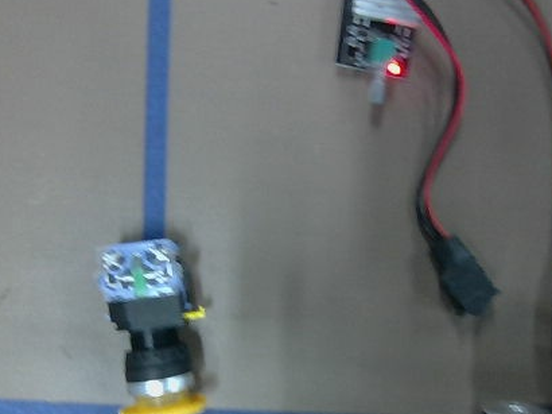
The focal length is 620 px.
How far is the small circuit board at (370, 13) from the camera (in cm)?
28.1
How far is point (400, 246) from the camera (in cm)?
30.3
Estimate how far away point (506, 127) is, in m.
0.303
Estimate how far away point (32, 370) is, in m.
0.294
